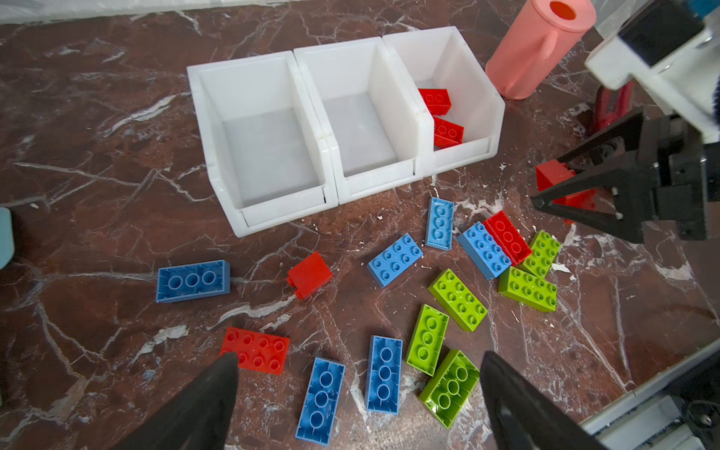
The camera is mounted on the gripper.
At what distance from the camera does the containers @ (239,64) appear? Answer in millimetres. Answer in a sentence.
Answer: Relative to the camera, the containers @ (239,64) sits at a depth of 292 mm.
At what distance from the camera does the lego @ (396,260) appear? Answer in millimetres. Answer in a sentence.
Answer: Relative to the camera, the lego @ (396,260) sits at a depth of 303 mm.
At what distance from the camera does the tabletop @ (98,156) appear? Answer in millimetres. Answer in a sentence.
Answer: Relative to the camera, the tabletop @ (98,156) sits at a depth of 316 mm.
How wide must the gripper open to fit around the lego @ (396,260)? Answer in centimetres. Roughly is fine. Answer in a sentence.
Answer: To grasp the lego @ (396,260), the gripper must open about 3 cm.
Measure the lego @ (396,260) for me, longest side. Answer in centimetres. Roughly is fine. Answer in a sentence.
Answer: The actual length of the lego @ (396,260) is close to 7 cm.
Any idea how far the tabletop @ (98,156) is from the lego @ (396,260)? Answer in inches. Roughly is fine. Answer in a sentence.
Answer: The 3D distance between the tabletop @ (98,156) and the lego @ (396,260) comes to 15 in.
